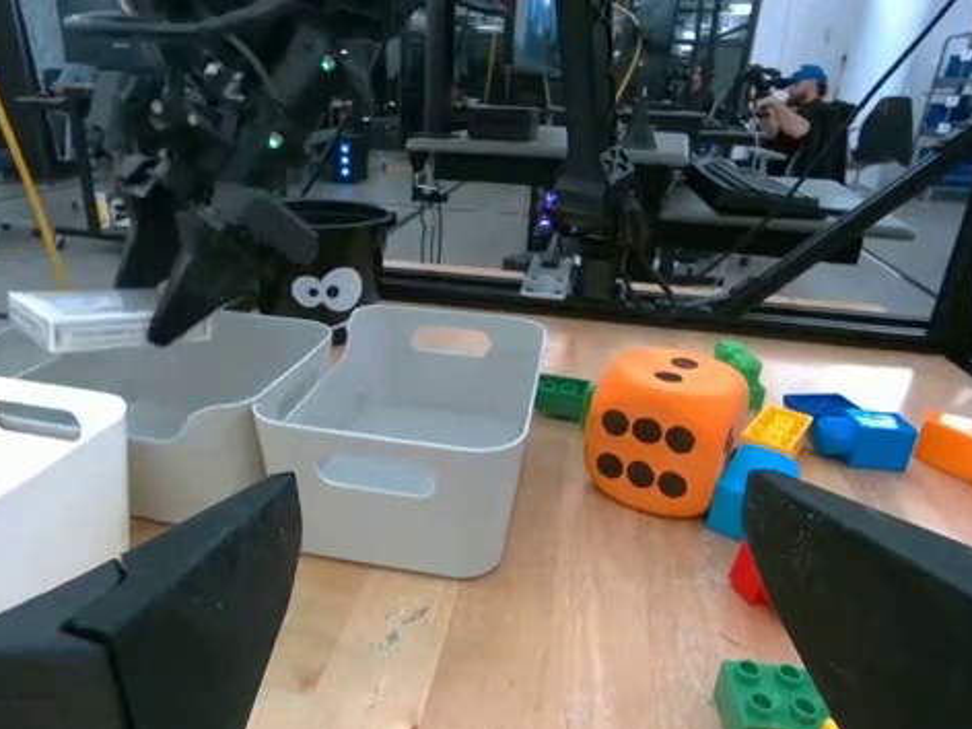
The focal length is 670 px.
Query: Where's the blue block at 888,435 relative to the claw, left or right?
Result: right
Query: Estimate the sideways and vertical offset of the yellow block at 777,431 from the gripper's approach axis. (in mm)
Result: right by 201, down by 128
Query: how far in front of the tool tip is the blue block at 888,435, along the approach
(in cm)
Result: 31.4
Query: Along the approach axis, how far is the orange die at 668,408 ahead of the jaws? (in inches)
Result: 9.9
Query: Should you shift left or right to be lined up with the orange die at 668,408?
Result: right
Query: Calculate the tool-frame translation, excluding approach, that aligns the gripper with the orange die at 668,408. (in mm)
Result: right by 108, down by 89
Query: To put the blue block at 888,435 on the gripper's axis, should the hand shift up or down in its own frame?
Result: down
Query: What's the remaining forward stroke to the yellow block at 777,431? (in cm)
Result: 30.5
